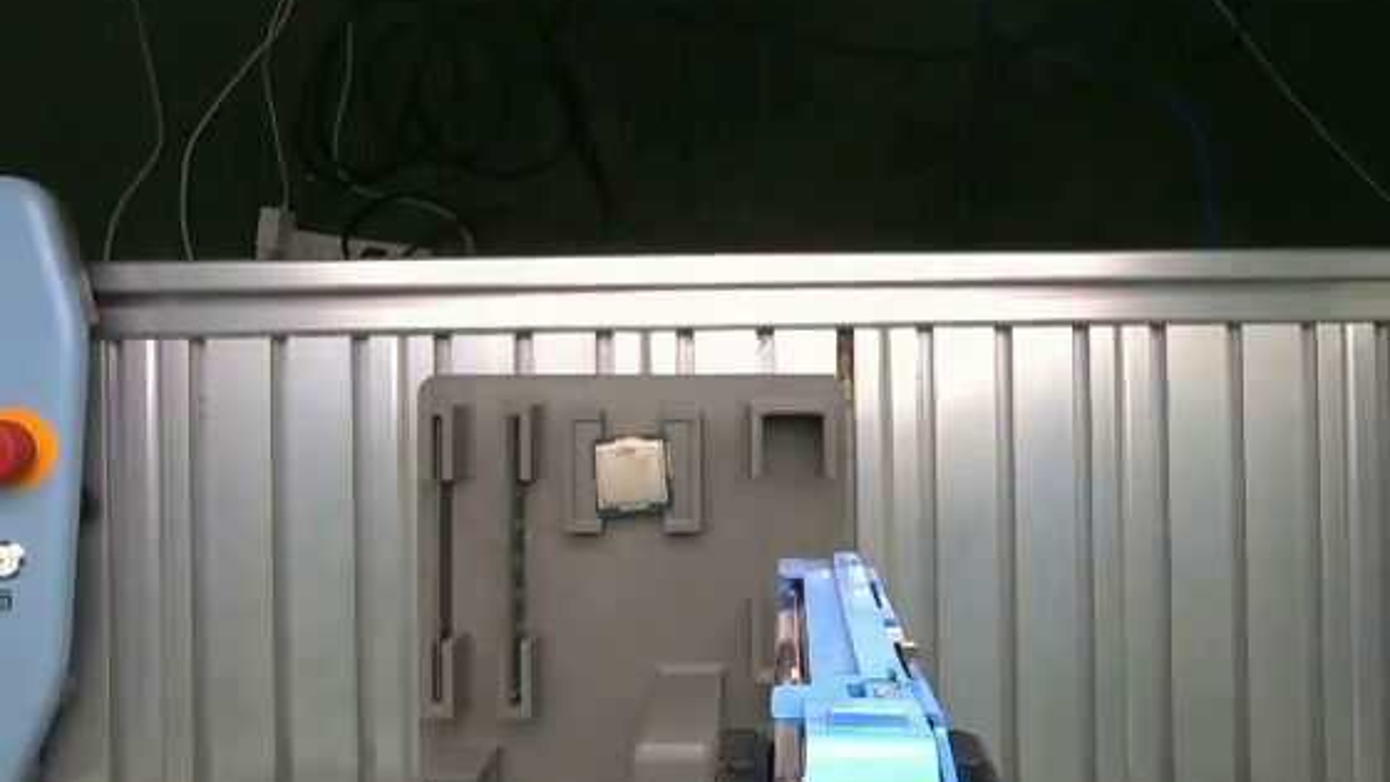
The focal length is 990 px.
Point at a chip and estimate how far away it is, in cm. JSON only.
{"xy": [629, 472], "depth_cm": 46.7}
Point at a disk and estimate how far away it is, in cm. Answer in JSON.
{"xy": [867, 778], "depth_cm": 12.1}
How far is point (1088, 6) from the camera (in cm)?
134.6
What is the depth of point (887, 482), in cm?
49.3
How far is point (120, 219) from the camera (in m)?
1.30
